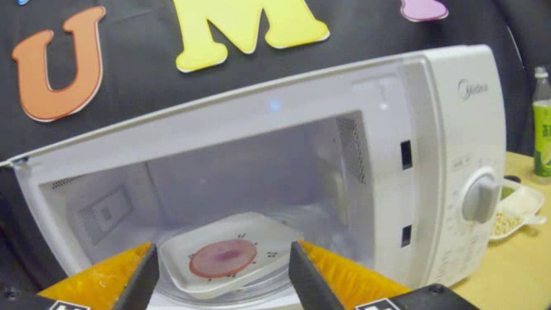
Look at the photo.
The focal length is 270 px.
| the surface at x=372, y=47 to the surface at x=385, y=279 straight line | 59 cm |
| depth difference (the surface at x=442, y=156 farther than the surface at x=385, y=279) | 6 cm |
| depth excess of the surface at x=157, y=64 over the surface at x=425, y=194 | 32 cm |
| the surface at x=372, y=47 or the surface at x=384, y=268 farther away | The surface at x=372, y=47 |
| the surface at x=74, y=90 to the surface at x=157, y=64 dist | 22 cm |
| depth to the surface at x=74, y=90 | 47 cm |
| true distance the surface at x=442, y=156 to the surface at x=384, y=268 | 13 cm |
